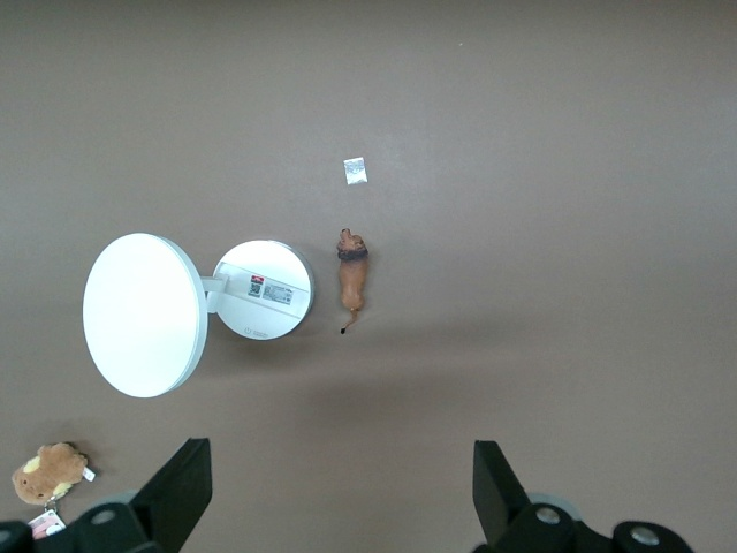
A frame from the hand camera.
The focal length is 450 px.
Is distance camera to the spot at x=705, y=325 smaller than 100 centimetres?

yes

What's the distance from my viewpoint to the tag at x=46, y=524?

57.7 centimetres

